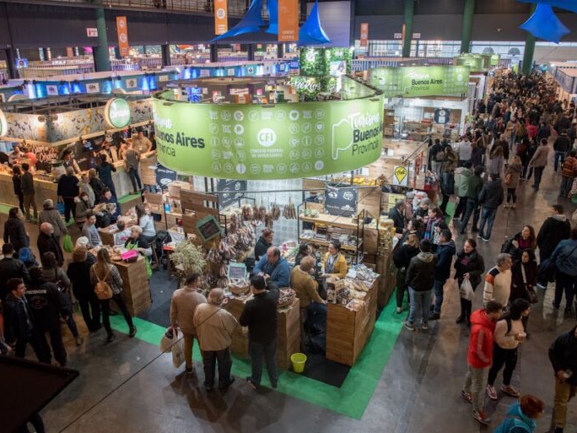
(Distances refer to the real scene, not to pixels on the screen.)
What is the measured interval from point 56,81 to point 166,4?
1204cm

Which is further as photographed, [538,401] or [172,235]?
[172,235]

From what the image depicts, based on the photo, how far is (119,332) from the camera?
672 centimetres

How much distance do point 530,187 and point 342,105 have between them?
10.3 meters

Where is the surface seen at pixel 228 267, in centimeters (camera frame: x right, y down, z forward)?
(-83, 71, 635)

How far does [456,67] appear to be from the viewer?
608 inches

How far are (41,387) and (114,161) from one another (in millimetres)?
12855

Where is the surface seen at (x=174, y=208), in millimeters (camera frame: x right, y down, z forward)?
(-2345, -174, 9467)

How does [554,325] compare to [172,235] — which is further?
[172,235]

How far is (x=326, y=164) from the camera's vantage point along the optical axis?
15.9ft

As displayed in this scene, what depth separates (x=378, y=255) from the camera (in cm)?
739

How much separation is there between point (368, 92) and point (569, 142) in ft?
31.8

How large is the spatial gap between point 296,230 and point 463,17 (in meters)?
30.4

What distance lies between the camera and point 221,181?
308 inches

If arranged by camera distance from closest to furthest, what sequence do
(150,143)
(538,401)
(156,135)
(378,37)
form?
(538,401), (156,135), (150,143), (378,37)

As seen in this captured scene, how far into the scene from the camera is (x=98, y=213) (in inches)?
351

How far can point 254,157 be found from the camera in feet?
15.5

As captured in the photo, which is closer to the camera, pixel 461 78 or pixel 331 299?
pixel 331 299

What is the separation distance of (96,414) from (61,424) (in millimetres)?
376

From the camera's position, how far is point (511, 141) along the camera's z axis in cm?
1655

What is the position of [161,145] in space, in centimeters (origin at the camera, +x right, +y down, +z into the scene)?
(-146, -81, 529)

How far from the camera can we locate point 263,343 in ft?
17.3

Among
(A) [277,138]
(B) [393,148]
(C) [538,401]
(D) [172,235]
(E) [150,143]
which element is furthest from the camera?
(E) [150,143]
